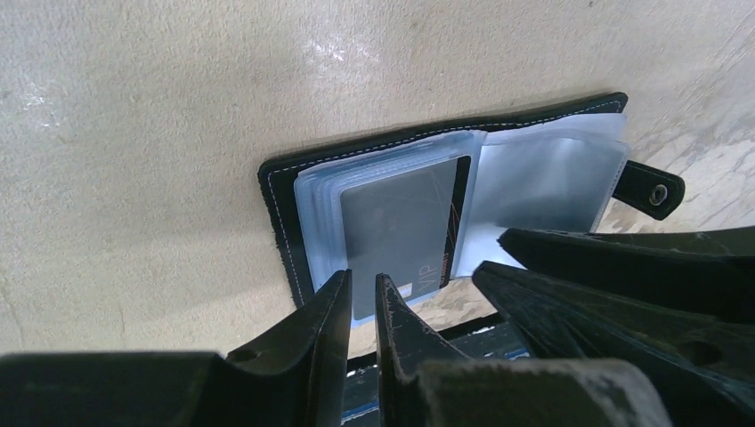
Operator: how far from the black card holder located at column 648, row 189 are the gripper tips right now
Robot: 138 millimetres
